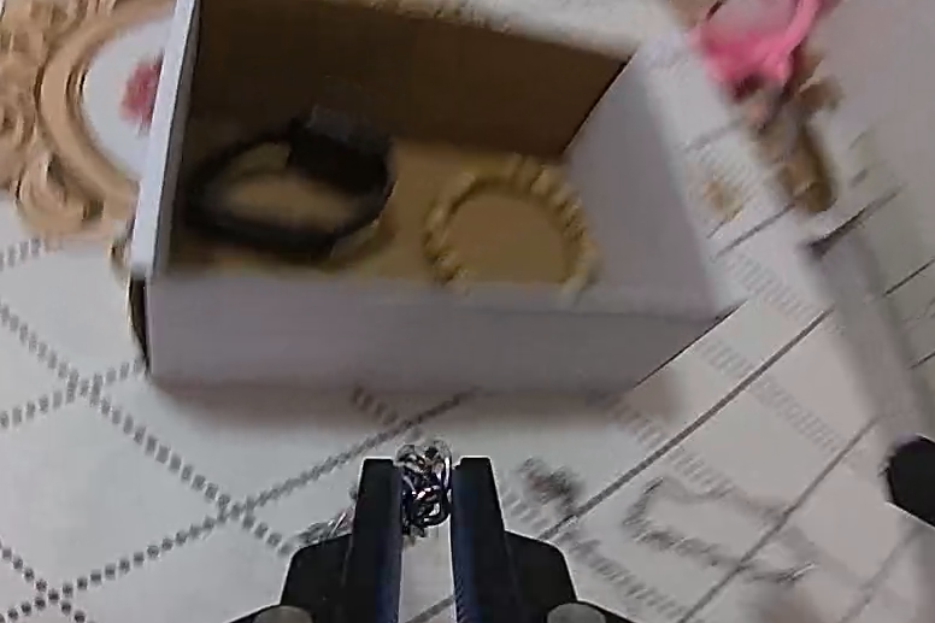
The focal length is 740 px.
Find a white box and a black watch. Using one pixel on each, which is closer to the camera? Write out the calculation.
White box: pixel (210, 323), depth ≈ 19.6 cm
Black watch: pixel (337, 150), depth ≈ 27.0 cm
Compare the depths: 19.6 < 27.0
Answer: white box
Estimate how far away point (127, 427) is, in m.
0.221
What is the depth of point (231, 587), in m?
0.207
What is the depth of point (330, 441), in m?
0.241
